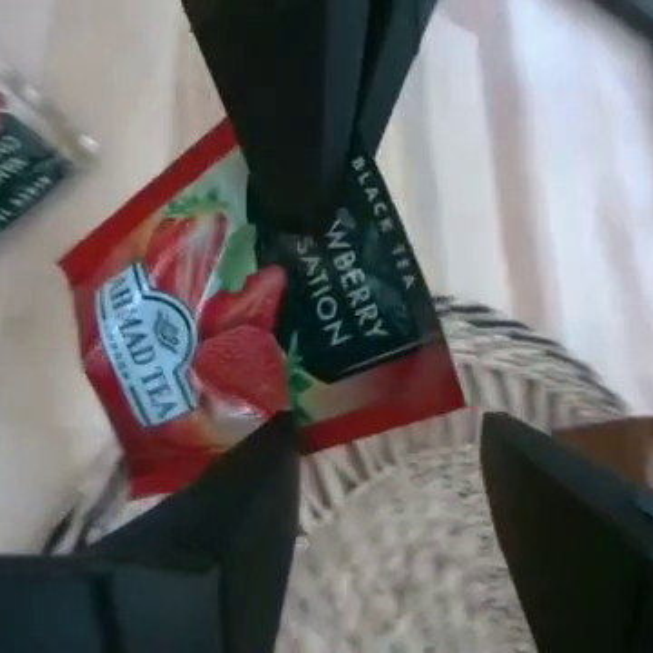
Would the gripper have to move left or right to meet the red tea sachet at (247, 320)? Left, I think.
